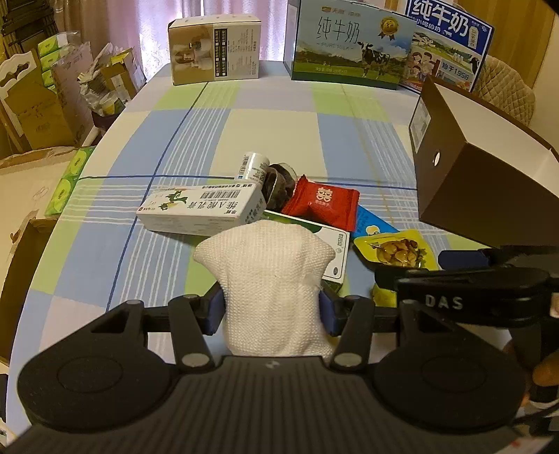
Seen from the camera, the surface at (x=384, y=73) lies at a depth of fifty centimetres.
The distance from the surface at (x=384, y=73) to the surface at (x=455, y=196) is forty-two centimetres.
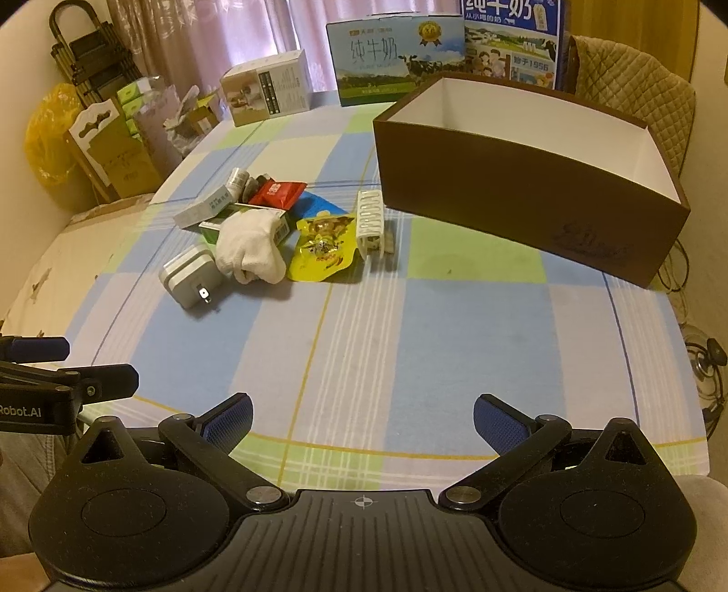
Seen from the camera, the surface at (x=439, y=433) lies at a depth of twenty-five centimetres.
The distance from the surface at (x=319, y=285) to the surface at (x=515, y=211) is twenty-two centimetres.
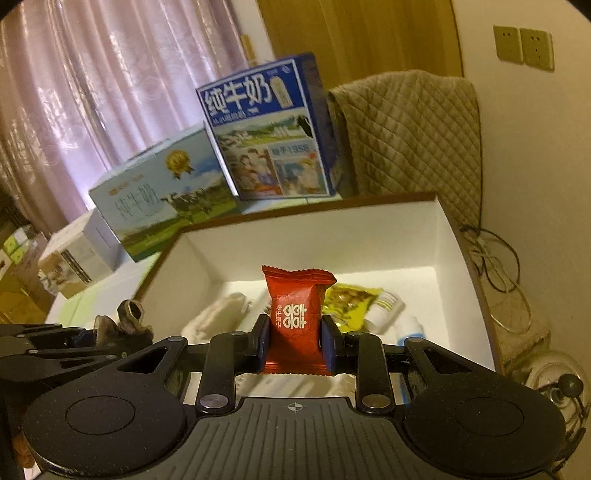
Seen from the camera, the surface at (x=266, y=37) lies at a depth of forty-six centimetres.
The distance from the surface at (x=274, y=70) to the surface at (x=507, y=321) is seventy-six centimetres.
